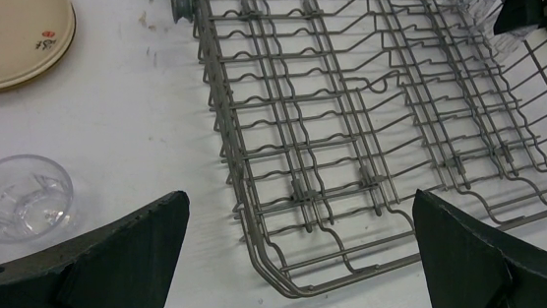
Input: Fingertips to the round beige plate @ (34, 13), what's the distance?
A. 70 centimetres B. 38 centimetres
Output: B.
